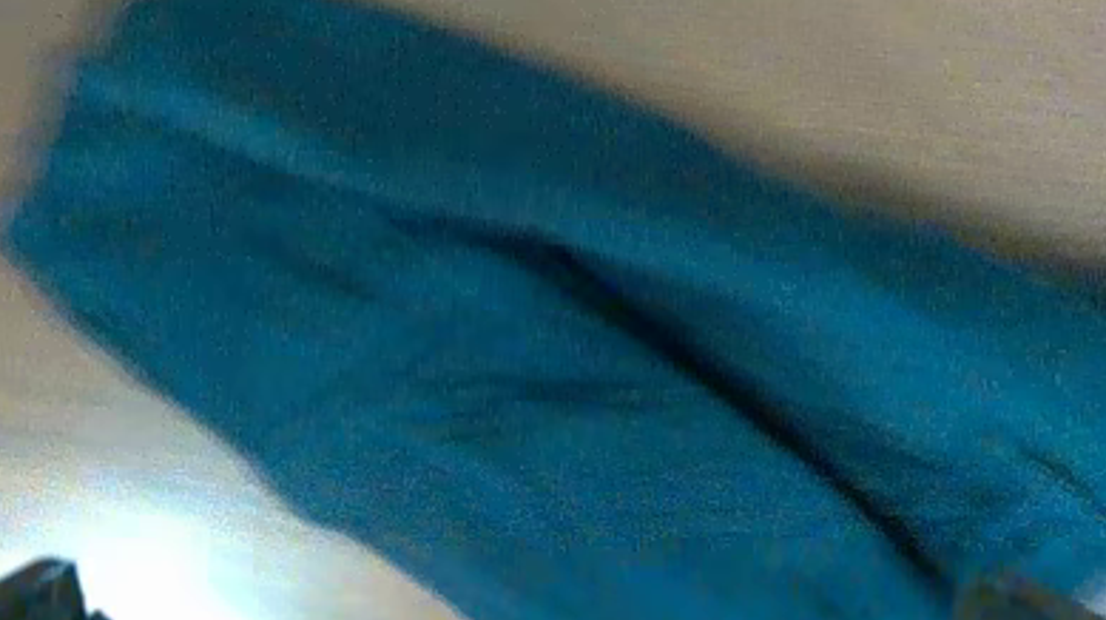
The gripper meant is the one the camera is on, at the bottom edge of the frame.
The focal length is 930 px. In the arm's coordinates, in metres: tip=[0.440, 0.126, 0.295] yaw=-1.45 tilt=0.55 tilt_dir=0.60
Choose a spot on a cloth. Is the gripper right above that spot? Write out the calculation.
Cloth: at (669, 399)
Where the gripper would land: (711, 400)
Offset right in the picture ≈ -0.016 m
Offset up in the picture ≈ 0.000 m
Picture right, in the arm's axes = (cos(yaw), sin(yaw)) = (cos(-1.45), sin(-1.45)) = (0.121, -0.993)
Picture up, in the arm's axes = (-sin(yaw), cos(yaw)) = (0.993, 0.121)
Move = offset right × picture right + offset up × picture up = -0.016 × (0.121, -0.993) + 0.000 × (0.993, 0.121) = (-0.002, 0.016) m
New position = tip + move = (0.440, 0.126) + (-0.002, 0.016) = (0.438, 0.142) m
Distance to move = √((-0.002)² + 0.016²) = 0.016 m
Lined up (within 0.02 m)? 0.016 < 0.02, so yes
